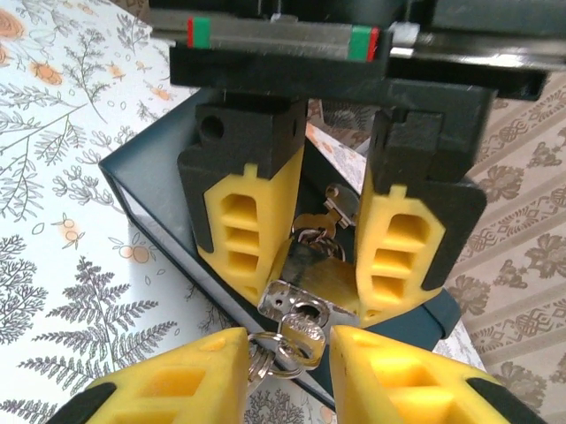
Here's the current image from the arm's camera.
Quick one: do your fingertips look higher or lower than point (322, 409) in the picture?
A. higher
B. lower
A
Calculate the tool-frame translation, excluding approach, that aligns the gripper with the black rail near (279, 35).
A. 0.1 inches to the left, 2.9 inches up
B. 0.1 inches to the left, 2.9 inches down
A
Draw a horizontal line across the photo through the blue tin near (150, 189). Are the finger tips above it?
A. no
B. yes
A
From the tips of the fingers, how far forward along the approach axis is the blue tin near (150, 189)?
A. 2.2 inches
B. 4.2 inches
A
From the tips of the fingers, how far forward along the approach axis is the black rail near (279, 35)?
0.4 inches
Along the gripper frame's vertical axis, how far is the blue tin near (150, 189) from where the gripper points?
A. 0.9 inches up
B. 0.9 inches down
A
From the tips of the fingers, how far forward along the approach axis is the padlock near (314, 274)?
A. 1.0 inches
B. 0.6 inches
A
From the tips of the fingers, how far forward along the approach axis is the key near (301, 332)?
0.5 inches
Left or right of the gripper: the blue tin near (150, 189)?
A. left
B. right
A
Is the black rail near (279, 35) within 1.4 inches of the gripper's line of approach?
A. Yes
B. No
B
